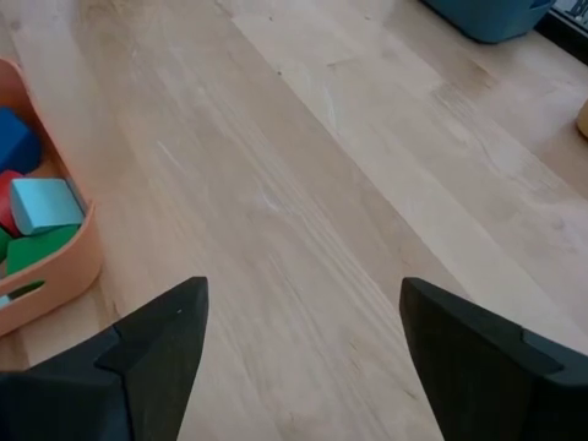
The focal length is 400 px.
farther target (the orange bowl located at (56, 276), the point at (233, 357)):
The point at (233, 357).
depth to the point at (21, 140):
228 millimeters.
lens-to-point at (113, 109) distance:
292 millimeters.
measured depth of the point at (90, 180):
254 millimeters.
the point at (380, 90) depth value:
349 millimeters.
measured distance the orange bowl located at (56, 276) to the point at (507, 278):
256 millimeters.
